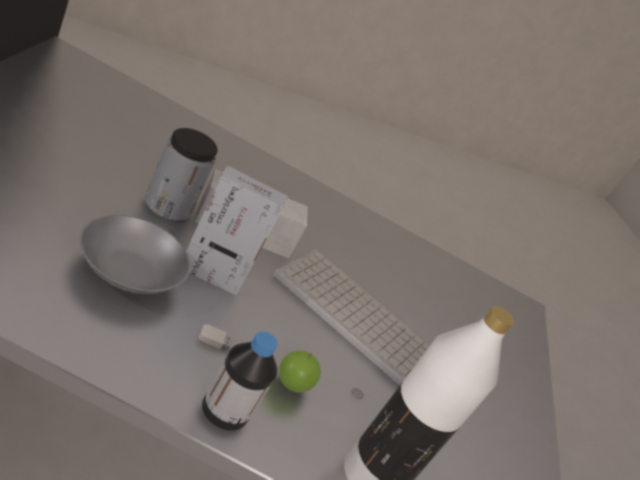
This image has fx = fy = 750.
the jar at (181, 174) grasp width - 79mm.
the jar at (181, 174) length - 152mm.
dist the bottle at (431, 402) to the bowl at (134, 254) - 510mm.
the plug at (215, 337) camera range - 1059mm.
